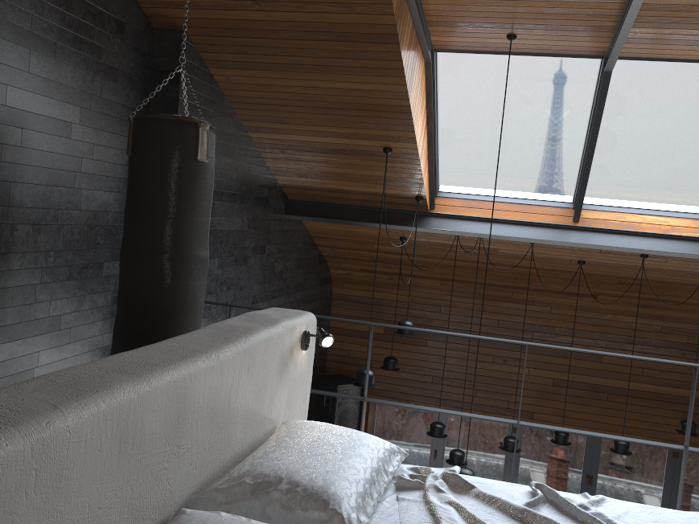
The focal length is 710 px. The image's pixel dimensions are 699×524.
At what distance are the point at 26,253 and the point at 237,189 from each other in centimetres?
231

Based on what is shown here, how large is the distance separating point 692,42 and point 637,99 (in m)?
0.80

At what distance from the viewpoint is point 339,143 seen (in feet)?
18.5

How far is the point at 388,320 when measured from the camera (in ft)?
29.6

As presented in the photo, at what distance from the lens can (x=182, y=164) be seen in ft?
11.2

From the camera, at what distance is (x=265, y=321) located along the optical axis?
109 inches

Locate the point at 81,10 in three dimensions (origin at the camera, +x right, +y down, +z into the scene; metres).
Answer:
(-1.42, -1.33, 3.76)

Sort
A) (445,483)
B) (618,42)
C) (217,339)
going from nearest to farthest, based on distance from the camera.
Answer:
(217,339), (445,483), (618,42)

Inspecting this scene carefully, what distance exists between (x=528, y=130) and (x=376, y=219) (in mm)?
1627

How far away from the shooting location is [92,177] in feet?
13.2

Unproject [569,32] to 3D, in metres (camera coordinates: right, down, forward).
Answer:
(1.48, -1.55, 4.81)

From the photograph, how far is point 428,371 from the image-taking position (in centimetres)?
894

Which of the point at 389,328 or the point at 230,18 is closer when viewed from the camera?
the point at 230,18

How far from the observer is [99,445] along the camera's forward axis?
1.53 metres

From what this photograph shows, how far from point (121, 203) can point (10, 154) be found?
1.08 meters

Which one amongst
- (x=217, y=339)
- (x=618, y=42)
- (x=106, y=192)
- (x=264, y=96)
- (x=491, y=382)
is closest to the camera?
(x=217, y=339)

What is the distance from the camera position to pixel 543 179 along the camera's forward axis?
6.38 metres

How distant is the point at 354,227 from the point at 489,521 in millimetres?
5287

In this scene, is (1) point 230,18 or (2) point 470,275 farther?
(2) point 470,275

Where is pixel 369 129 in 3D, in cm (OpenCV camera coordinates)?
(15, -99, 535)

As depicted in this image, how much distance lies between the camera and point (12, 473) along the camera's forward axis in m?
1.26

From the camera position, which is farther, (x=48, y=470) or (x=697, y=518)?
(x=697, y=518)

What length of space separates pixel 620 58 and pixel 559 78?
0.50 metres
